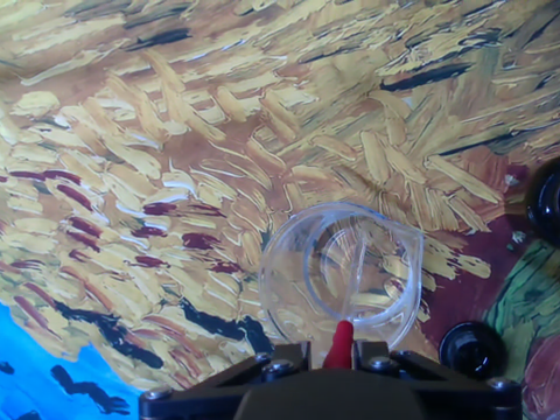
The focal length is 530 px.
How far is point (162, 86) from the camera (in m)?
0.40
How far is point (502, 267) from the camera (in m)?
0.36
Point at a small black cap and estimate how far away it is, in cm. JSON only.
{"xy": [471, 348], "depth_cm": 34.9}
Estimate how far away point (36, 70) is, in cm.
40.8
